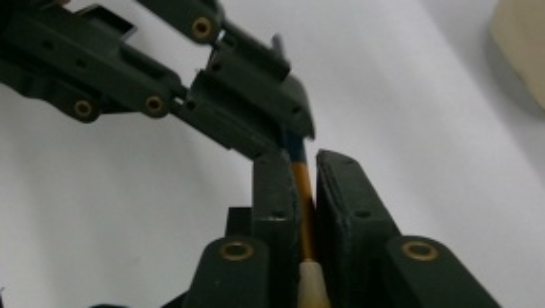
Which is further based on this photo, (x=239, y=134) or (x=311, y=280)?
(x=239, y=134)

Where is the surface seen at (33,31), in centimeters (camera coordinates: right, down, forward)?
(-6.9, -3.6, 11.8)

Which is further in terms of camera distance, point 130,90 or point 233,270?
point 130,90

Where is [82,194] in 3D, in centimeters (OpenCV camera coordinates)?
(-10.5, 2.3, 22.8)

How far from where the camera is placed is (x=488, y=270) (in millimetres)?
205

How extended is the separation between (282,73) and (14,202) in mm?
183

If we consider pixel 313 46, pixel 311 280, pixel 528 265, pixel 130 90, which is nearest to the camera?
pixel 311 280

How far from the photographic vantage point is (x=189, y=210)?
0.222 metres

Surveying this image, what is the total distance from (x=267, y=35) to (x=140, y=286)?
160 millimetres

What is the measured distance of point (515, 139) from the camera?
22.4cm

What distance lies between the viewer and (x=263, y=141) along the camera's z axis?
13.8 cm

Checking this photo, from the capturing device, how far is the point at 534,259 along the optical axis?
0.206m

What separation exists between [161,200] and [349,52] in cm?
13.8

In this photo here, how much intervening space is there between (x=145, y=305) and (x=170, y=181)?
0.065 meters

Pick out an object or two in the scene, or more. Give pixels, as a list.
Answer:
- gold ferrule (305,204)

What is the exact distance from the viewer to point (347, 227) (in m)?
0.074

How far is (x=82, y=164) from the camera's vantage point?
0.233 meters

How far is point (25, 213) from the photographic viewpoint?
0.226m
